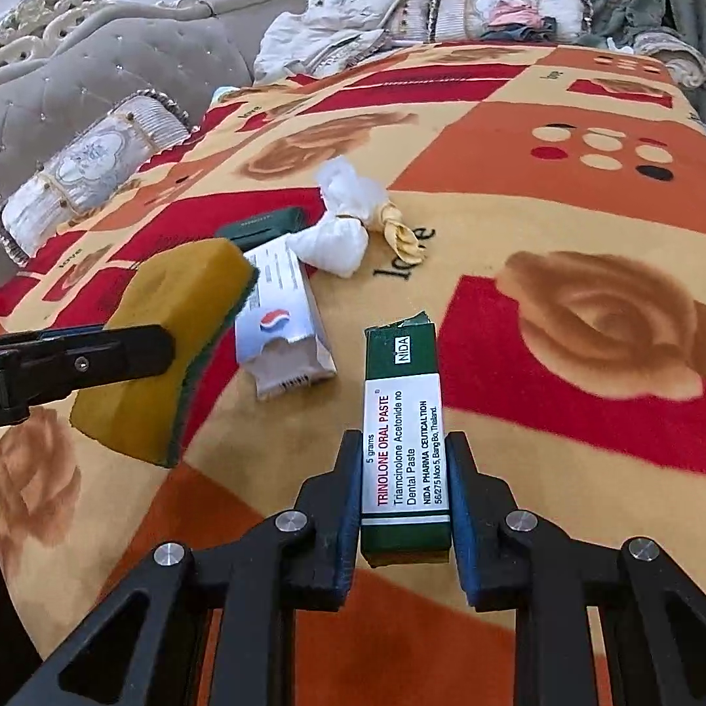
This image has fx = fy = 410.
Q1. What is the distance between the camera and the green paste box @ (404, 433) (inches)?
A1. about 4.4 in

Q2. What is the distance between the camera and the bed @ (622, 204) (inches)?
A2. about 10.2 in

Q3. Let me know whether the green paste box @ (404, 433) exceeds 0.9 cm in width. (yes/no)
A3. yes

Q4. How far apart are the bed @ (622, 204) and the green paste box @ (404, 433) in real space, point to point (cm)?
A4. about 25.9 cm

